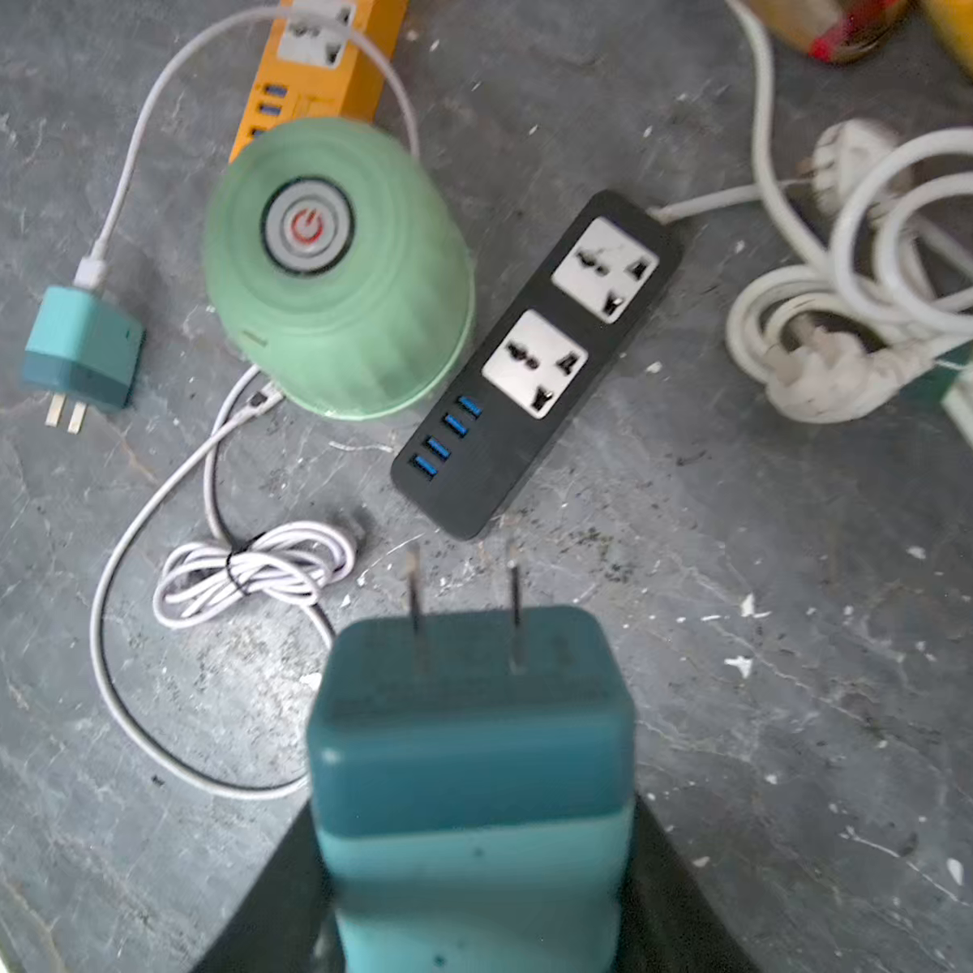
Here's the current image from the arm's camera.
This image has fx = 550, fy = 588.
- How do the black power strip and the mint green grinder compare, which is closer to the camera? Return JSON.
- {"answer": "mint green grinder"}
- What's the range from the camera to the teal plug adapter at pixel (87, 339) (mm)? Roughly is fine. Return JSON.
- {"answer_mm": 258}
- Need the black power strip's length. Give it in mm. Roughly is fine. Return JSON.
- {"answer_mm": 156}
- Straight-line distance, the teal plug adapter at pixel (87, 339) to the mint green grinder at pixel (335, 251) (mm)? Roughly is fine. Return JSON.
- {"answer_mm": 174}
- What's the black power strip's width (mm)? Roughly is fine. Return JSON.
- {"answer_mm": 50}
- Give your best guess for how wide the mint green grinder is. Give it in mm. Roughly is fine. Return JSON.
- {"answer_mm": 78}
